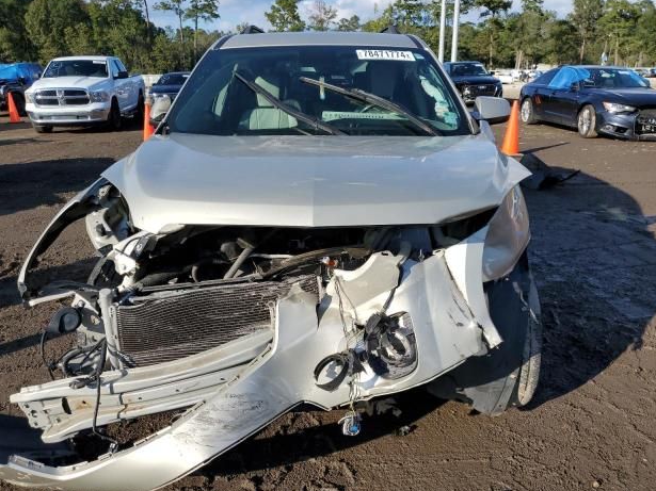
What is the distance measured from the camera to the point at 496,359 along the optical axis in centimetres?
262

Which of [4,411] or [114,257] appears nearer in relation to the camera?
[114,257]

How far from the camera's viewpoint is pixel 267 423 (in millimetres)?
2136

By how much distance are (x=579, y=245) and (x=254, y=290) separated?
4.28 m

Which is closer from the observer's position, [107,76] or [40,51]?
[107,76]

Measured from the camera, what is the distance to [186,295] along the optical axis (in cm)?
233

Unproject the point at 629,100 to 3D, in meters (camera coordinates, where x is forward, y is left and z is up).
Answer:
(11.81, -5.93, 2.85)

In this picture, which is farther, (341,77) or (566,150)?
(566,150)

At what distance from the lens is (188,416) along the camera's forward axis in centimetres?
207

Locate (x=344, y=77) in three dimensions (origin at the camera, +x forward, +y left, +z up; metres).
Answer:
(3.74, -0.10, 1.05)

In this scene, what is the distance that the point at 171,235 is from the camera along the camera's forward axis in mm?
2382

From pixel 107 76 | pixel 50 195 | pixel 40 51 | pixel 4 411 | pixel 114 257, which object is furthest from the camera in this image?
pixel 40 51

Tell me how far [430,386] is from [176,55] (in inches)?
1793

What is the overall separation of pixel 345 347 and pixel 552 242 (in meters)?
4.19

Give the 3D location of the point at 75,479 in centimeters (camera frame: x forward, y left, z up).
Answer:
(211, 90, -83)

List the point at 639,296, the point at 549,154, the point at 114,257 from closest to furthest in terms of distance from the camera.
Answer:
the point at 114,257
the point at 639,296
the point at 549,154

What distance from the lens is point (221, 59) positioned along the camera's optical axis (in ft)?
13.1

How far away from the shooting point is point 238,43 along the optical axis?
13.8ft

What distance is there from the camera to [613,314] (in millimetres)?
4186

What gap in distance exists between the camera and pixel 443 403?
3.22 meters

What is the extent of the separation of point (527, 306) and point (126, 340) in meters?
1.75

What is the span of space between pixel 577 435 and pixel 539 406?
0.27 meters

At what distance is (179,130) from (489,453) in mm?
2417
